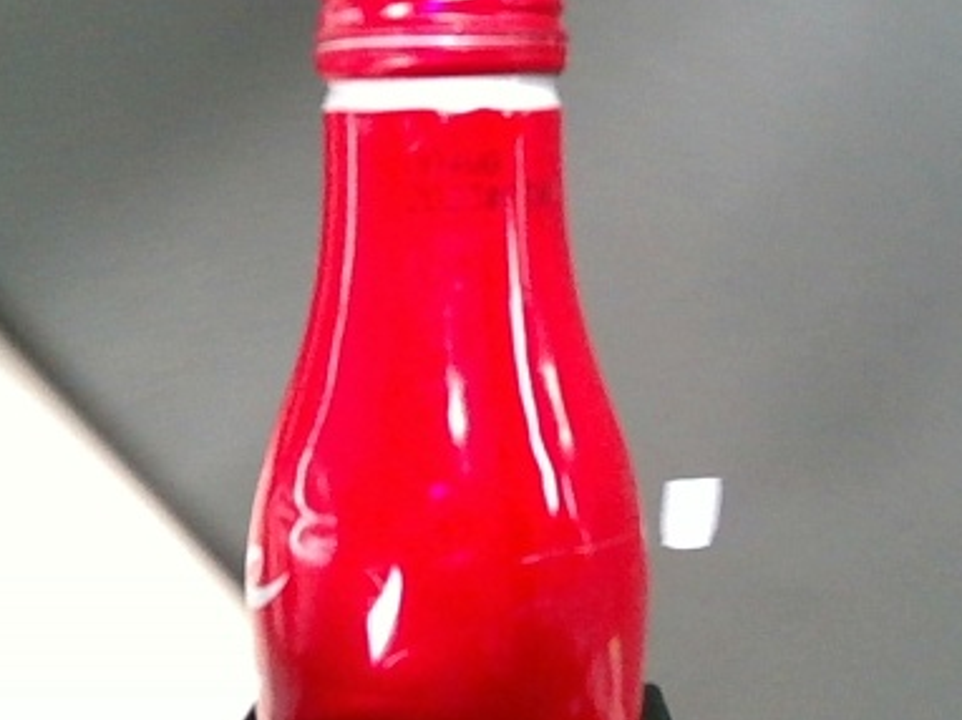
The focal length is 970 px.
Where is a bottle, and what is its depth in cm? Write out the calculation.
Position in the image: (444, 542)
Endpoints: (270, 443), (623, 443)
Size in pixels = 623 - 270 = 353 px
Physical size ≈ 3.7 cm
Distance from the camera = focal length * physical size / size in pixels = 970 * 3.7 / 353 = 10.2 cm
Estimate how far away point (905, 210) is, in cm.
37.4
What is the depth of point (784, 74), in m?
0.363
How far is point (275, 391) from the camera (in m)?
0.381
